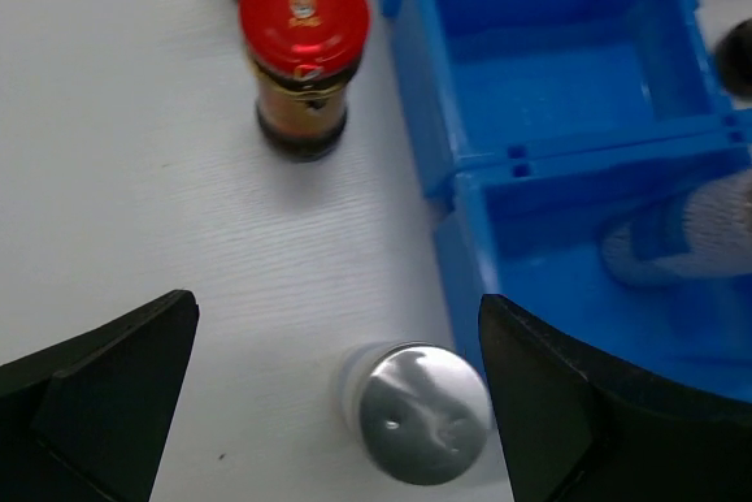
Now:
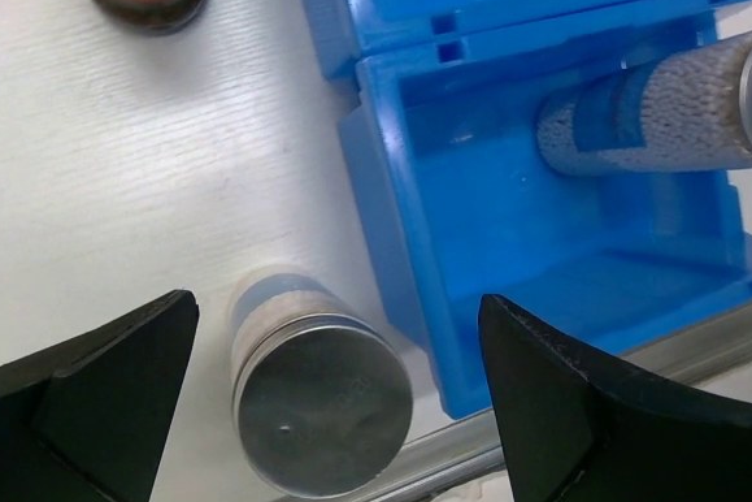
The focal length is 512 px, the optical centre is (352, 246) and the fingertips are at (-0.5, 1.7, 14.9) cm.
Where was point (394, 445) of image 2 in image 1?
[474, 443]
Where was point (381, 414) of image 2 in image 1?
[465, 418]
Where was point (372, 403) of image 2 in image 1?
[458, 408]
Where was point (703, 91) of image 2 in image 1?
[729, 205]
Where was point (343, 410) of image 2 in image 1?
[437, 409]
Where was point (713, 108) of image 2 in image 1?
[739, 218]
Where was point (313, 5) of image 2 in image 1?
[418, 143]
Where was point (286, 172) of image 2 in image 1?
[389, 266]
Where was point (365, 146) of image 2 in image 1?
[455, 245]
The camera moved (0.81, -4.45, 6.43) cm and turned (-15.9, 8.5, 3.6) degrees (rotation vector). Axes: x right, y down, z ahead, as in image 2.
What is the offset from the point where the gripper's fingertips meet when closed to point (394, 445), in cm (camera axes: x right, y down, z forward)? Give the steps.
Same point in image 1: (474, 443)
Lens distortion: small
With the camera's turn undone = (474, 443) rotated by (15.9, -8.5, -3.6) degrees = (397, 284)
Disparity in y = 284 - 445 = -161 px
Pixels from centre = 284 - 246 = 38 px
Depth = (focal length * move down - pixels from centre * move ahead) / disparity = (512 * (-4.45) - 38 * 6.43) / (-161) = (-2278.4 - 244.34) / (-161) = -2522.74 / (-161) = 15.7 cm
Right of the camera = (x - centre x) * depth / focal length = (394 - 352) * 15.7 / 512 = 1.3 cm
Down from the camera = (y - centre y) * depth / focal length = (445 - 246) * 15.7 / 512 = 6.1 cm
Offset = (right, down, depth) - fingertips = (1.3, 6.1, 15.7) - (-0.5, 1.7, 14.9) = (1.8, 4.4, 0.8) cm
Is that point where the fingertips would close? no
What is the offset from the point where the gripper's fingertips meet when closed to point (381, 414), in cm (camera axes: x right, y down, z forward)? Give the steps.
Same point in image 1: (465, 418)
Lens distortion: small
With the camera's turn undone = (465, 418) rotated by (15.9, -8.5, -3.6) degrees = (389, 263)
Disparity in y = 263 - 414 = -151 px
Pixels from centre = 263 - 246 = 17 px
Depth = (focal length * move down - pixels from centre * move ahead) / disparity = (512 * (-4.45) - 17 * 6.43) / (-151) = (-2278.4 - 109.31) / (-151) = -2387.71 / (-151) = 15.8 cm
Right of the camera = (x - centre x) * depth / focal length = (381 - 352) * 15.8 / 512 = 0.9 cm
Down from the camera = (y - centre y) * depth / focal length = (414 - 246) * 15.8 / 512 = 5.2 cm
Offset = (right, down, depth) - fingertips = (0.9, 5.2, 15.8) - (-0.5, 1.7, 14.9) = (1.4, 3.5, 0.9) cm
Is that point where the fingertips would close? no
